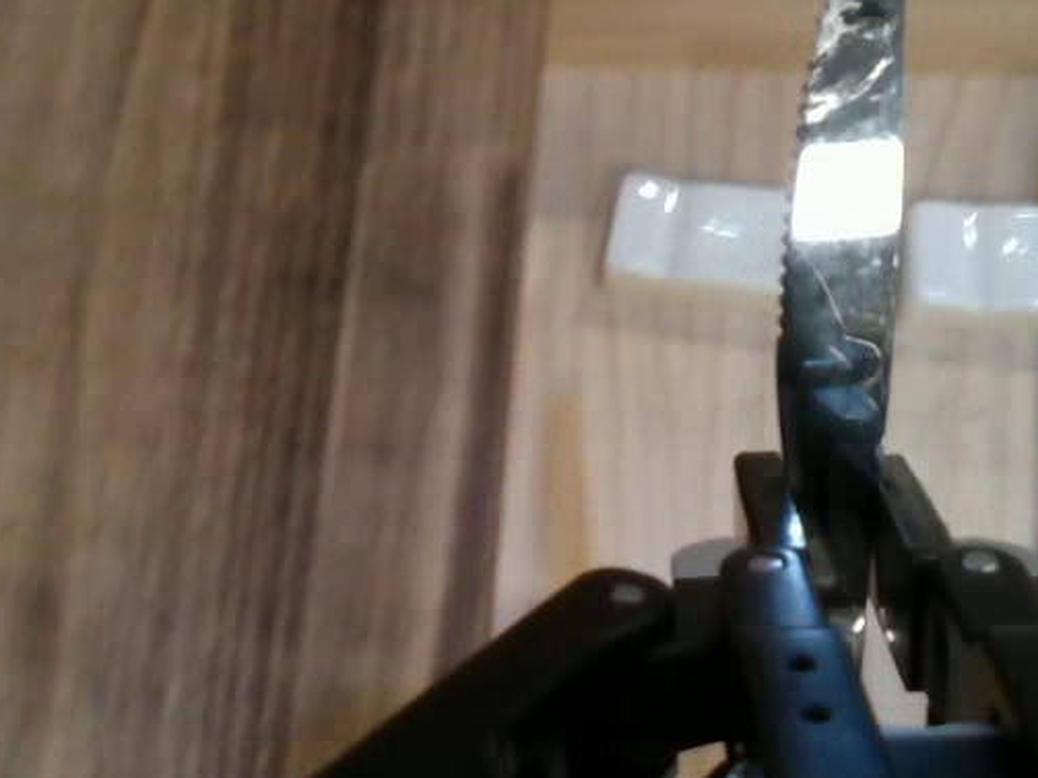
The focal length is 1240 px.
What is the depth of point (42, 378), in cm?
36.8
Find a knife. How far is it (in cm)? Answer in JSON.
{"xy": [842, 223], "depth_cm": 16.0}
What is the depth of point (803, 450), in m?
0.166
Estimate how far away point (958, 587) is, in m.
0.132
